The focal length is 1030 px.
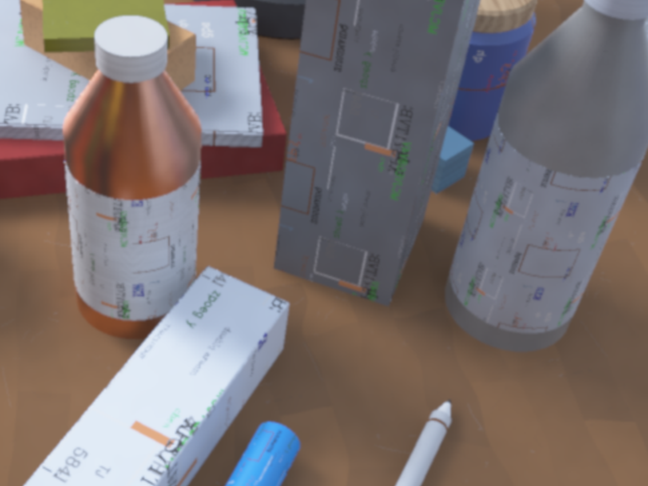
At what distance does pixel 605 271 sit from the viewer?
59.1 centimetres

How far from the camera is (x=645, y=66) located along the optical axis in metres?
0.441

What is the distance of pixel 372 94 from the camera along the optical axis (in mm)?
465

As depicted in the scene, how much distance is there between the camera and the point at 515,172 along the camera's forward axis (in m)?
0.470

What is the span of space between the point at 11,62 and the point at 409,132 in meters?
0.266

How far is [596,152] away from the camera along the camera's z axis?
44.7cm

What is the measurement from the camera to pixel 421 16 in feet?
1.415

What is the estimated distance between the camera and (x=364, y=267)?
1.764 feet

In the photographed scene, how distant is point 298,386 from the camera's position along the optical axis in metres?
0.506

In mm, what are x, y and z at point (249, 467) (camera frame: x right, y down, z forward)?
(-33, 98, 446)

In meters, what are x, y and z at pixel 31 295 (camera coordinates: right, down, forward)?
(-0.153, 0.028, 0.526)

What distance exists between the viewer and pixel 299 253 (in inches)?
21.49

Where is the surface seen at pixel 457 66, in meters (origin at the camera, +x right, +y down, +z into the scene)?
(0.063, -0.084, 0.493)
